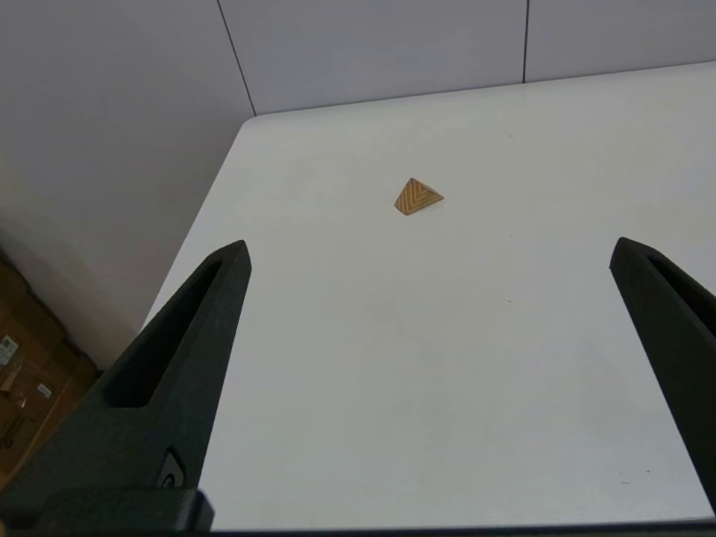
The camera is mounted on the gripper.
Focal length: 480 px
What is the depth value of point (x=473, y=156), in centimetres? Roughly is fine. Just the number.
55

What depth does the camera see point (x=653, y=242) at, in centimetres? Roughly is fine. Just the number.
40

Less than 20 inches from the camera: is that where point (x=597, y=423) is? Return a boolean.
true

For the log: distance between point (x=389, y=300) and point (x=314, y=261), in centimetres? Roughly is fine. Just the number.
9

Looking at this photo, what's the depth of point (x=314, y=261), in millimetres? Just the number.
457

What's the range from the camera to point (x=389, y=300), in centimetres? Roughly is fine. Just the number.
40

